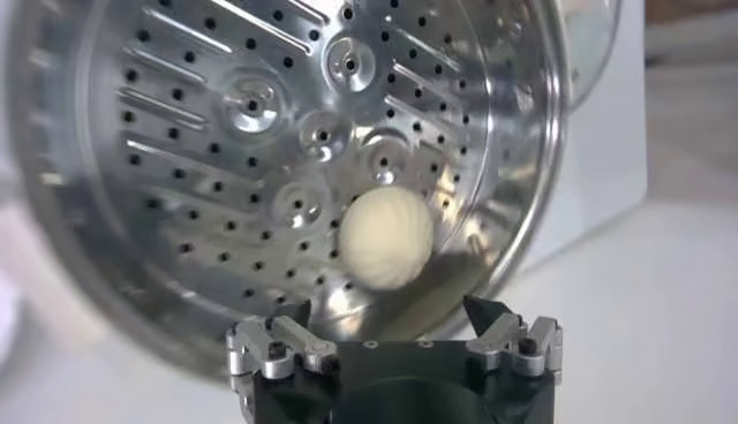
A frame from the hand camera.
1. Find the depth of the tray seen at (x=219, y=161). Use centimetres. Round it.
25 cm
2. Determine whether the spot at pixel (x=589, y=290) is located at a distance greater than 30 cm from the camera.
Yes
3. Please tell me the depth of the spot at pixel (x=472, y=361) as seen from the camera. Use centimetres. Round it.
15 cm
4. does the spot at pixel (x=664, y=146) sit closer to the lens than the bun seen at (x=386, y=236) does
No
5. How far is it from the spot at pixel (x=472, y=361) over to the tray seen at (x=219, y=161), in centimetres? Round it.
19 cm
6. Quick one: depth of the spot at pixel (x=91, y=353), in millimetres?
379 mm
